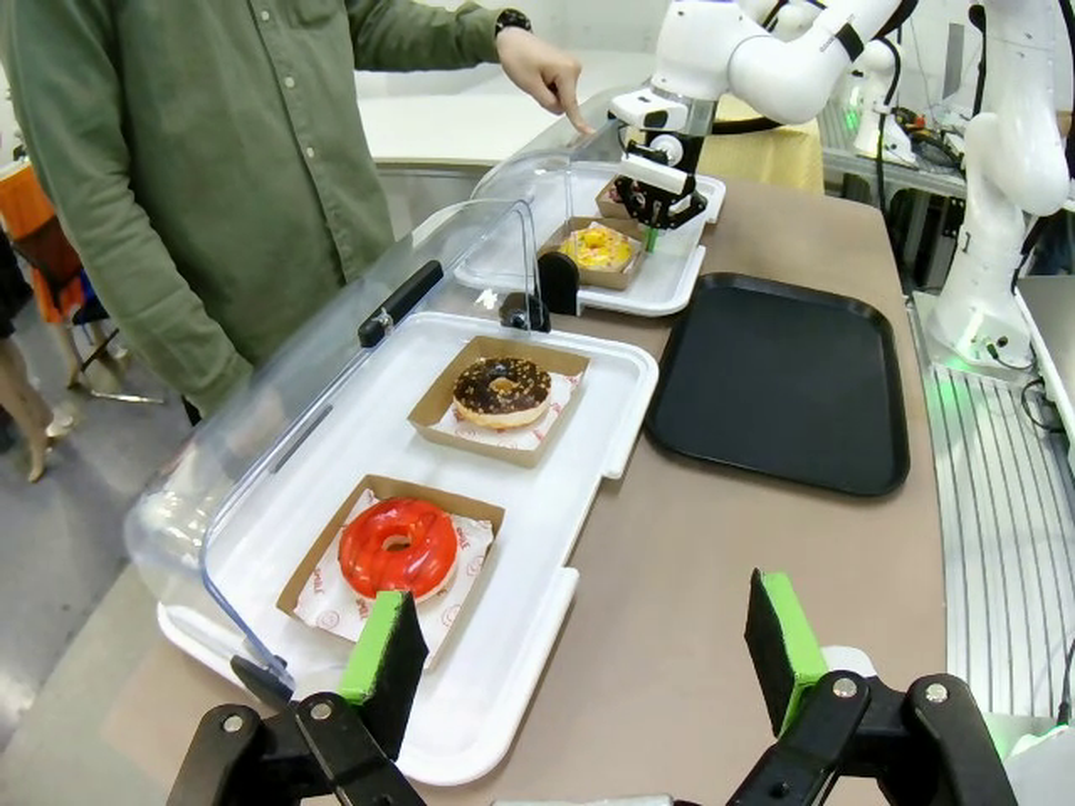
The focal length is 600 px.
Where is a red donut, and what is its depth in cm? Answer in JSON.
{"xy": [400, 546], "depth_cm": 45.0}
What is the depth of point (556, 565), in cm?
45.0
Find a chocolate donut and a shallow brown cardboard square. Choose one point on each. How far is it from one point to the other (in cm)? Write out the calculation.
Chocolate donut: pixel (501, 393), depth ≈ 57.3 cm
Shallow brown cardboard square: pixel (558, 361), depth ≈ 62.1 cm
Offset across the image ≈ 6.6 cm
Depth offset = 62.1 − 57.3 = 4.8 cm
Distance = √(offset across the image² + depth offset²) = √(6.6² + 4.8²) = 8.2 cm
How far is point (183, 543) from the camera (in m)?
0.293
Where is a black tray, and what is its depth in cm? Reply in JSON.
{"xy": [778, 385], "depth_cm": 60.9}
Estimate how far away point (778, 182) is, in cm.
176.7
